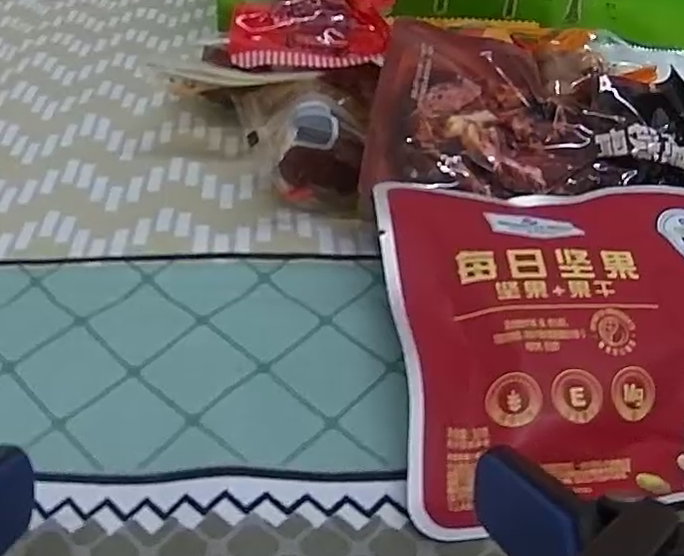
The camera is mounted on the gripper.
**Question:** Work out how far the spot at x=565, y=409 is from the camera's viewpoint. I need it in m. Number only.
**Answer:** 0.187

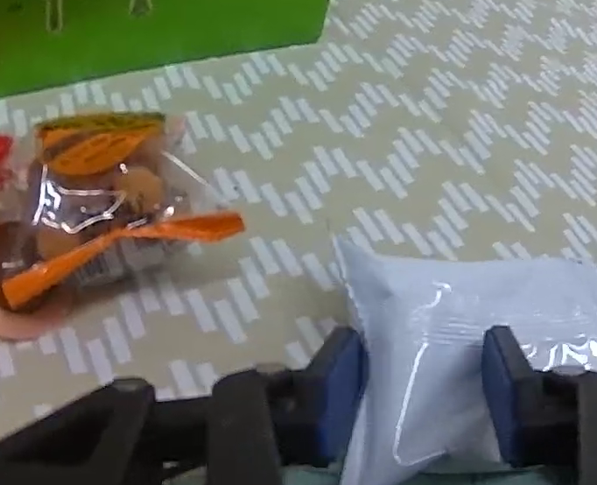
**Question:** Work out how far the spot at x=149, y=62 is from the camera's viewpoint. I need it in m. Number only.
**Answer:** 0.267

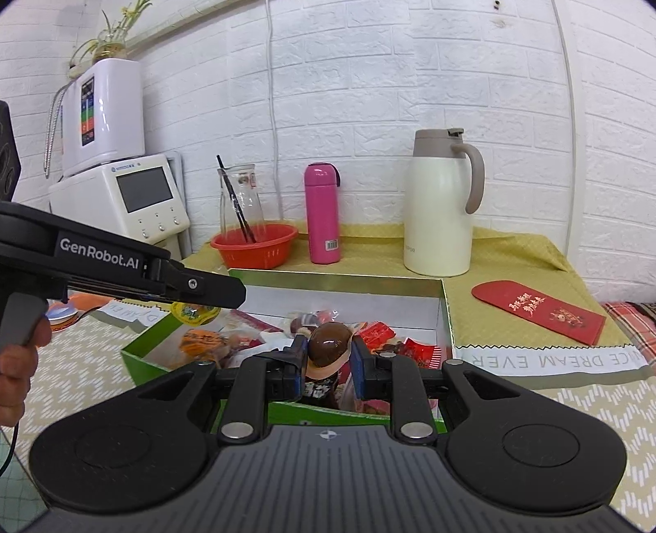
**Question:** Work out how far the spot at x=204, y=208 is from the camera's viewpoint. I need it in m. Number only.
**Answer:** 0.767

